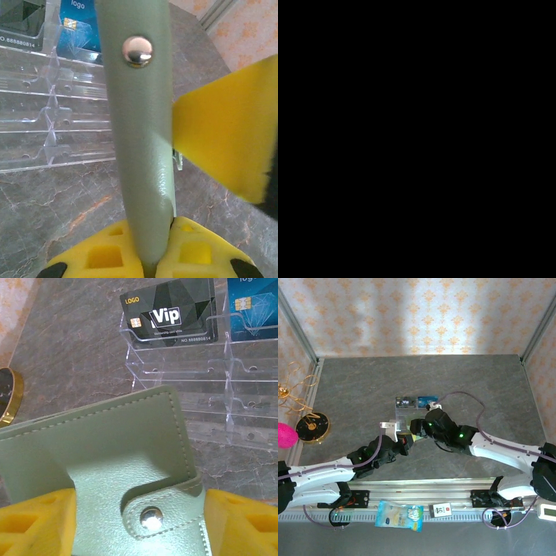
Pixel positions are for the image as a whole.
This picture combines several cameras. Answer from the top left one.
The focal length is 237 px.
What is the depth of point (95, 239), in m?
0.07
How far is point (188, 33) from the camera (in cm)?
64.3
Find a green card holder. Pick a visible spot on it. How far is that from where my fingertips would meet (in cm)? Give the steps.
Where the fingertips would meet: pixel (156, 232), depth ≈ 9.4 cm
Green card holder: pixel (140, 120), depth ≈ 5.5 cm
Ahead = object depth − fingertip depth = 5.5 − 9.4 = -3.9 cm
Right of the fingertips ≈ -0.4 cm
Down from the fingertips ≈ -4.0 cm
Distance = √(ahead² + right² + down²) = √((-3.9)² + (-0.4)² + (-4.0)²) = 5.6 cm
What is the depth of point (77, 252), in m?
0.07
